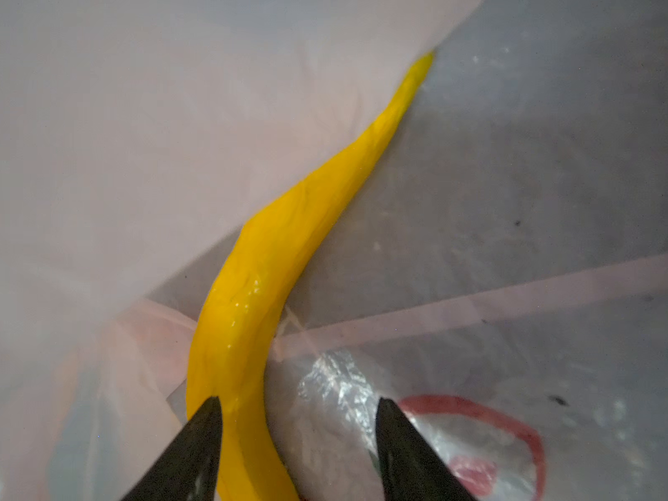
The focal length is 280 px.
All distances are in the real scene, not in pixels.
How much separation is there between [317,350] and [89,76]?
0.645ft

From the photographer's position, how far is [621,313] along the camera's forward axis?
0.093 metres

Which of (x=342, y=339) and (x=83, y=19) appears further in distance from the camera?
(x=83, y=19)

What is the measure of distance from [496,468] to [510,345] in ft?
0.137

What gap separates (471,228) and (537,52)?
0.052 metres

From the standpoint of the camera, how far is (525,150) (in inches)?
3.78

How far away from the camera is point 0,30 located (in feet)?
0.569

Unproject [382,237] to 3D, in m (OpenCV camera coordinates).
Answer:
(0.017, -0.004, 0.110)

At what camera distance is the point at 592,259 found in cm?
9.4

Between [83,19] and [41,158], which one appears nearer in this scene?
[83,19]

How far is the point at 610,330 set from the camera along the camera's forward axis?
94 millimetres

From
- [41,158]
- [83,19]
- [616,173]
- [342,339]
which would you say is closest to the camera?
[616,173]

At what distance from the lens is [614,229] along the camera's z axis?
92 mm

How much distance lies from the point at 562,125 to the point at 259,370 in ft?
0.434

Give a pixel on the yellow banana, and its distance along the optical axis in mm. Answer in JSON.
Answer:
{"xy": [263, 268], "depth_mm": 106}

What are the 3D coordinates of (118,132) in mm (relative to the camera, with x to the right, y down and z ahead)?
(-123, -63, 146)

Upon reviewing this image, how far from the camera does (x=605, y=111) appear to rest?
0.090 meters

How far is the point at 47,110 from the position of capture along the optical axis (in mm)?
164
